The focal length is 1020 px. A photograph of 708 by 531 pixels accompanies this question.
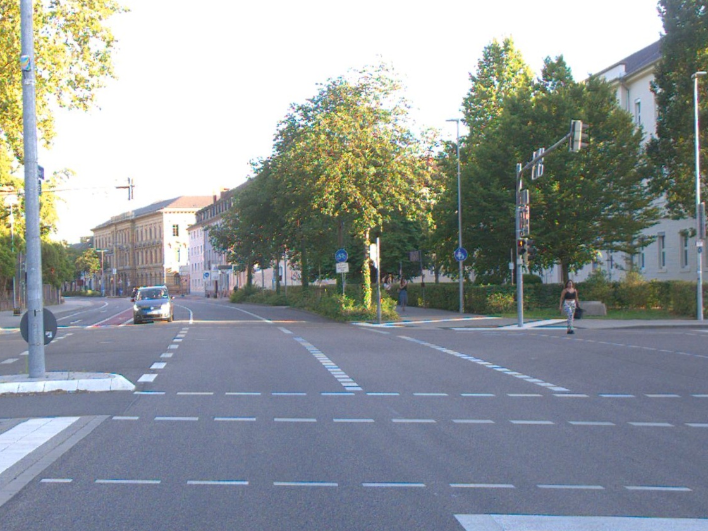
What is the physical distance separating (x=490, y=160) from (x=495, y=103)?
309 inches

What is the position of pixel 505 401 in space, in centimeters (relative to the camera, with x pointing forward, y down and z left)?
(1435, 179, -208)

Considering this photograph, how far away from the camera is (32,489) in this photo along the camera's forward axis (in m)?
7.45

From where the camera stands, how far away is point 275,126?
52.4 metres

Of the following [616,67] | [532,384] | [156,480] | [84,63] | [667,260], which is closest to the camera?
[156,480]

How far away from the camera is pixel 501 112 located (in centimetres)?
4981

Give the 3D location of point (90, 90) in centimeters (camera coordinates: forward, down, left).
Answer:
(4163, -691, 1091)

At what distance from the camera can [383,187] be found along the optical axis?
4284cm

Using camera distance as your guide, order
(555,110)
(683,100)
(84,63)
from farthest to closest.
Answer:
(555,110) → (683,100) → (84,63)

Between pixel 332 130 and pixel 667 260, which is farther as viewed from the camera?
pixel 667 260

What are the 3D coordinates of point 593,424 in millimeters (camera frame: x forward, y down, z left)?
(12022, 1749, -2751)

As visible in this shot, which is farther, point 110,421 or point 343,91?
point 343,91

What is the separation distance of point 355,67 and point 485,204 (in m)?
8.38

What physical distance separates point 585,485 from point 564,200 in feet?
132

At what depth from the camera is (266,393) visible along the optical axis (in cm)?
1486

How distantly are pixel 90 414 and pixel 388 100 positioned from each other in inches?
1310

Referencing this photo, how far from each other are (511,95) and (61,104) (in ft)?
68.8

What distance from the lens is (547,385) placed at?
654 inches

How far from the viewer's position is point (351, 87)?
142 ft

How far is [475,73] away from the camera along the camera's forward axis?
57.5m

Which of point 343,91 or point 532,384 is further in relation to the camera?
point 343,91

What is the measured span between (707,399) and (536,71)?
4366 centimetres

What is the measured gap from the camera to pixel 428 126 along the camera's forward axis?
138ft
